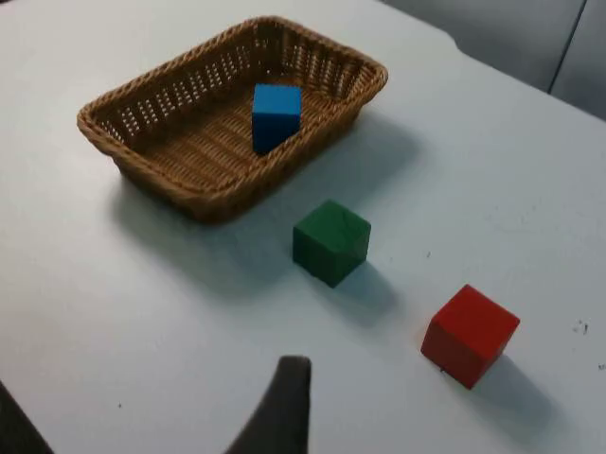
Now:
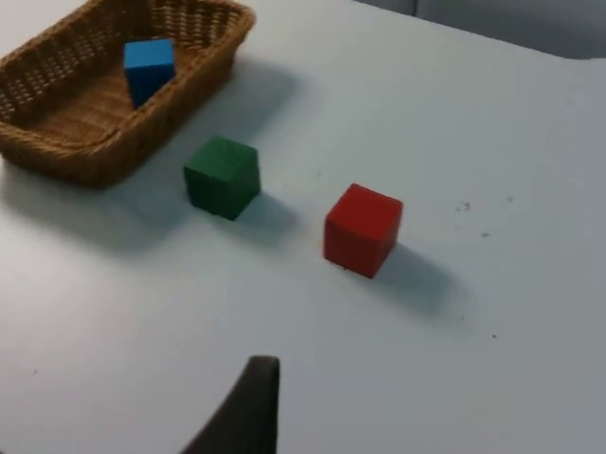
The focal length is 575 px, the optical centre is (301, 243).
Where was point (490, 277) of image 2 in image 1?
[598, 416]
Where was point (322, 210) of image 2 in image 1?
[425, 296]
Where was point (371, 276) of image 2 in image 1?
[470, 387]
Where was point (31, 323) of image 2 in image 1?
[120, 359]
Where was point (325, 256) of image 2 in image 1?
[422, 351]
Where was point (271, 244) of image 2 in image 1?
[367, 324]
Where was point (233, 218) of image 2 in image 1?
[333, 286]
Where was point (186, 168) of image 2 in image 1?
[295, 229]
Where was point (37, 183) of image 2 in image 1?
[148, 209]
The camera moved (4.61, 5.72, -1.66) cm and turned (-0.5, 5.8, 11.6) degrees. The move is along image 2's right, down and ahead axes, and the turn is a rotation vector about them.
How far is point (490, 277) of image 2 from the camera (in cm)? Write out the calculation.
In image 1: (598, 416)
Lens distortion: small
Without the rotation = (598, 416) rotated by (0.5, -5.8, -11.6) degrees = (554, 348)
Parallax in y = 348 - 277 = 71 px
Pixels from centre = 348 - 243 = 105 px
Depth = (focal length × move down - pixels from centre × move ahead) / parallax = (575 × 5.72 - 105 × (-1.66)) / 71 = (3289 - (-174.3)) / 71 = 3463.3 / 71 = 48.8 cm
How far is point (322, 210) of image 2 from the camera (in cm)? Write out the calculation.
In image 1: (425, 296)
Lens distortion: small
Without the rotation = (425, 296) rotated by (0.5, -5.8, -11.6) degrees = (373, 270)
Parallax in y = 270 - 210 = 60 px
Pixels from centre = 270 - 243 = 27 px
Depth = (focal length × move down - pixels from centre × move ahead) / parallax = (575 × 5.72 - 27 × (-1.66)) / 60 = (3289 - (-44.82)) / 60 = 3333.82 / 60 = 55.6 cm
